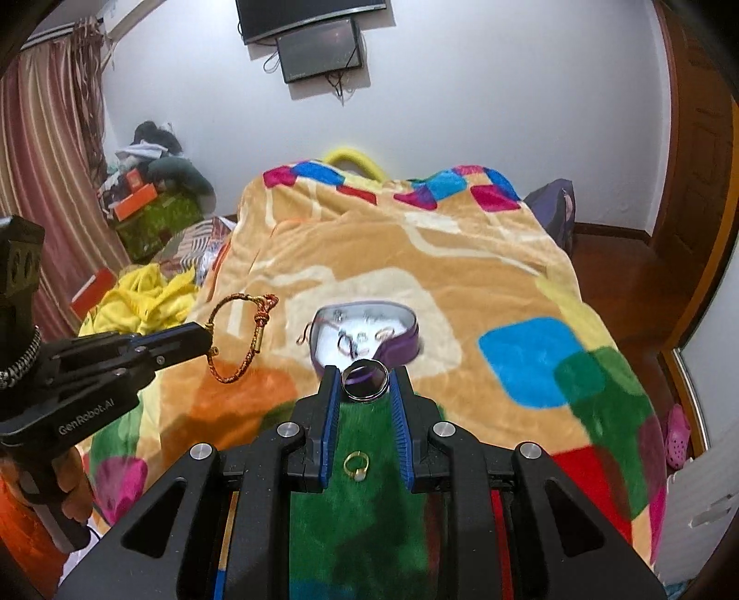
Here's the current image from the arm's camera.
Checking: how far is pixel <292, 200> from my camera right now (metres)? 0.630 metres, roughly.
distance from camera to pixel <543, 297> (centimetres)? It's roughly 26.9 centimetres from the lens.
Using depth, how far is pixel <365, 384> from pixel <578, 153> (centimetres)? About 173.4 centimetres.
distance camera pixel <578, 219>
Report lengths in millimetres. Depth: 1308 millimetres.
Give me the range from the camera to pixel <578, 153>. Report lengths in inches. 41.1 inches.
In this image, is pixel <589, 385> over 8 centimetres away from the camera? yep
